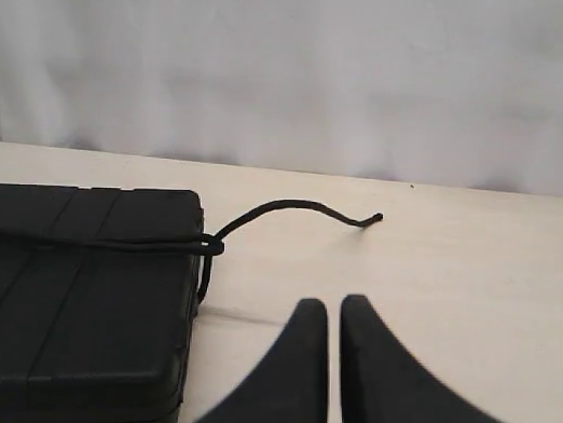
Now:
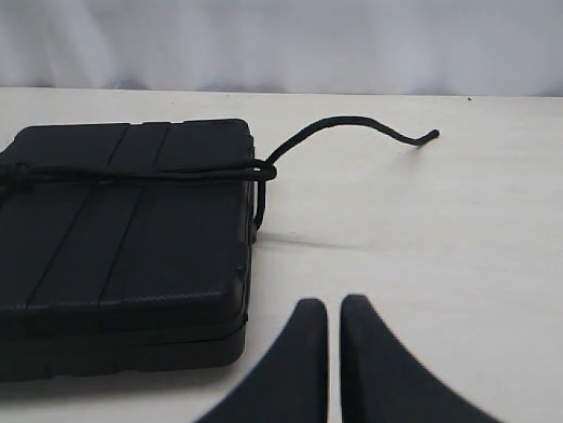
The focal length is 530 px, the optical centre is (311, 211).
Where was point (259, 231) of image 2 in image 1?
[201, 305]
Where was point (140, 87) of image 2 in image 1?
[93, 148]
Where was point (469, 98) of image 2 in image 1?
[412, 185]
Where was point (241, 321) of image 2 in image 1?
[175, 402]
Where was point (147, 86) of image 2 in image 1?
[100, 148]
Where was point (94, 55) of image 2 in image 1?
[48, 113]
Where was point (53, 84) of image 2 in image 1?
[0, 138]
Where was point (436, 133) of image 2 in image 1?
[380, 216]
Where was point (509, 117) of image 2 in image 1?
[447, 205]
